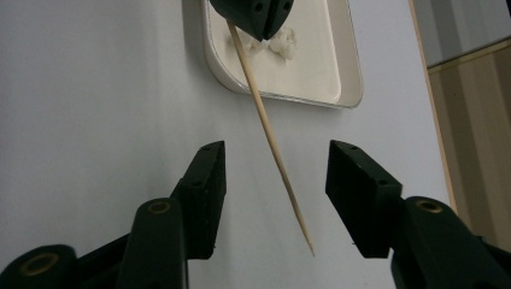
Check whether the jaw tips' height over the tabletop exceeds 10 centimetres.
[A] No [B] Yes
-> [A] No
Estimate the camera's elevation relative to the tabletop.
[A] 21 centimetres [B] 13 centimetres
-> [B] 13 centimetres
